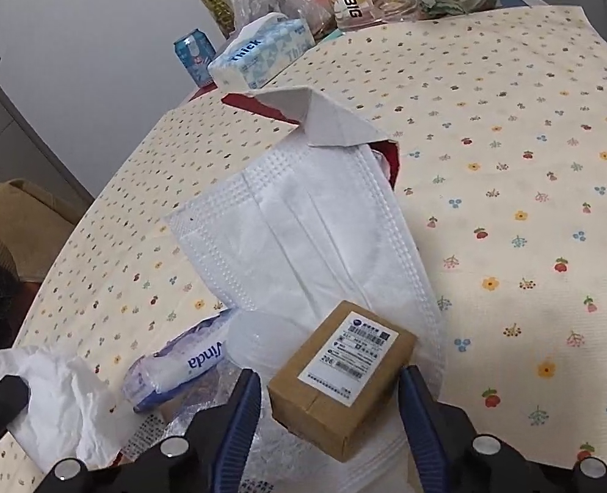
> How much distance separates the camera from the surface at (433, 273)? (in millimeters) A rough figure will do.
About 178 mm.
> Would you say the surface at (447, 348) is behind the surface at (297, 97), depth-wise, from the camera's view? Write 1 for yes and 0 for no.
1
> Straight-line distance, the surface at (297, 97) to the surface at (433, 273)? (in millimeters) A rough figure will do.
About 108 mm.
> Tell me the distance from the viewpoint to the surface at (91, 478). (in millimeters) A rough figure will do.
About 64 mm.
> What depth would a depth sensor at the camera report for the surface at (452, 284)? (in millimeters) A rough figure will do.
About 169 mm.
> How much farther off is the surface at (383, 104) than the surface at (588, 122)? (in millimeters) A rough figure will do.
About 118 mm.
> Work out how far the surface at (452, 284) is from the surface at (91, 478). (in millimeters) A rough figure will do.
About 164 mm.
